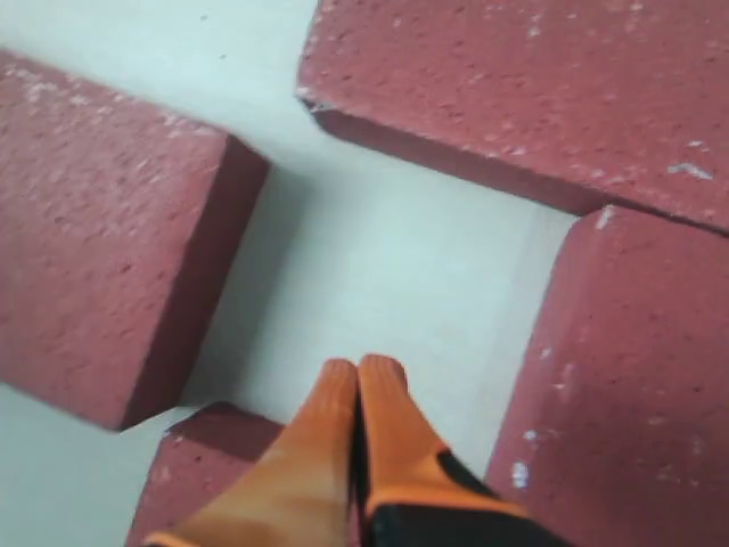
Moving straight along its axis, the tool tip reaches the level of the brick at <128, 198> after 97 mm.
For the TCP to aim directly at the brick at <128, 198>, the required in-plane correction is 83 mm left and 18 mm up.
